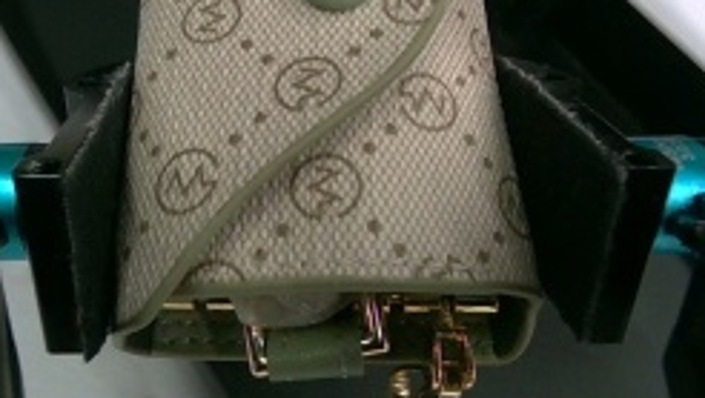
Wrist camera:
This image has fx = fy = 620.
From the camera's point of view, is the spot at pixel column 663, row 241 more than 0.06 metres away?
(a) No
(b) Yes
(b)

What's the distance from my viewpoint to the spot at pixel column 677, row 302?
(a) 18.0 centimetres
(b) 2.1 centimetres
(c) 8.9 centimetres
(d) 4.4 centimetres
(a)

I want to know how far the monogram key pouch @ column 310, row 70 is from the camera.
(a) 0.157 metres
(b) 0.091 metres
(b)

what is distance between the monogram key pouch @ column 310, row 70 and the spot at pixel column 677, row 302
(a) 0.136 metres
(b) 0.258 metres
(a)

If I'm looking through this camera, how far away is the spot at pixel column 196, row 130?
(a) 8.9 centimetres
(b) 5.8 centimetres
(a)

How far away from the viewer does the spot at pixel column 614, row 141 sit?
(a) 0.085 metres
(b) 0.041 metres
(a)

